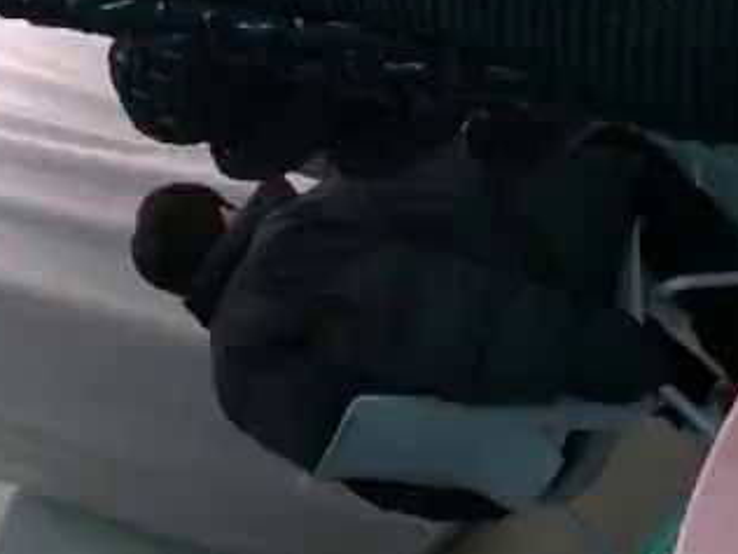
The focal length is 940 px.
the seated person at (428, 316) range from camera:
110.7 cm
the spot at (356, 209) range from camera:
118.6 cm
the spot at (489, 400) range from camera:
113.8 cm
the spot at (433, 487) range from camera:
133.0 cm
